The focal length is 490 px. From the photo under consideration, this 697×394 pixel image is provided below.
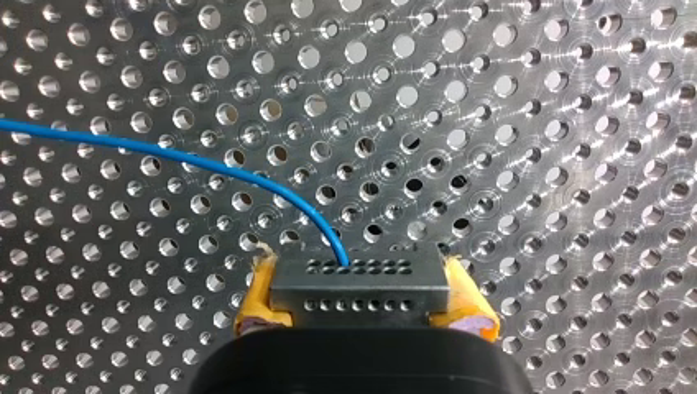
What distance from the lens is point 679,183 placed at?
0.21 metres

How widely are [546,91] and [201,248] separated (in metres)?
0.17

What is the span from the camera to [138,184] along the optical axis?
0.776ft

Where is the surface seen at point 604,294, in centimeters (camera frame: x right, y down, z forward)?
(11.5, 3.8, 22.6)

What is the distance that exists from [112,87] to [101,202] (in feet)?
0.18

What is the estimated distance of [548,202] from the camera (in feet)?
0.71

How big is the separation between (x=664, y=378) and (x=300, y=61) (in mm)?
223

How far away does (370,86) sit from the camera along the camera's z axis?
0.690 ft

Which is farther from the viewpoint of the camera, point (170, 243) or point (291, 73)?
point (170, 243)

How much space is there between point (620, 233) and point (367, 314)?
149 millimetres

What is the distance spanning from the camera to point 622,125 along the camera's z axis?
205 millimetres

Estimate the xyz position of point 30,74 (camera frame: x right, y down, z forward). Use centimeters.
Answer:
(-14.5, -6.2, 22.4)

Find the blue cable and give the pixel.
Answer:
[163, 151]

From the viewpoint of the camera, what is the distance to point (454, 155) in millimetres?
215

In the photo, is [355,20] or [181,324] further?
[181,324]

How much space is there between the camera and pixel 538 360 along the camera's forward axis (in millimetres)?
240

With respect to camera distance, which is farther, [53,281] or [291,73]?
[53,281]

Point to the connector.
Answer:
(359,278)

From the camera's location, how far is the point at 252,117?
219mm
